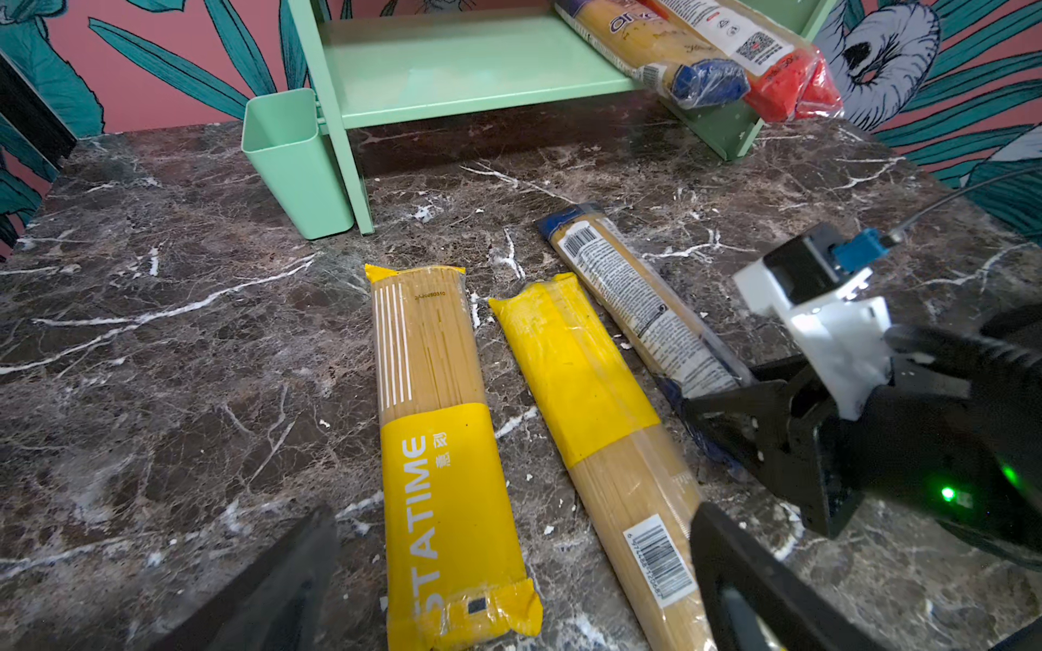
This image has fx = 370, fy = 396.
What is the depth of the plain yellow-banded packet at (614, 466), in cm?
25.4
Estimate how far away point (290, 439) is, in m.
0.273
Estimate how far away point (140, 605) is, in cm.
21.6
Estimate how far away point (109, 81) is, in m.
0.469
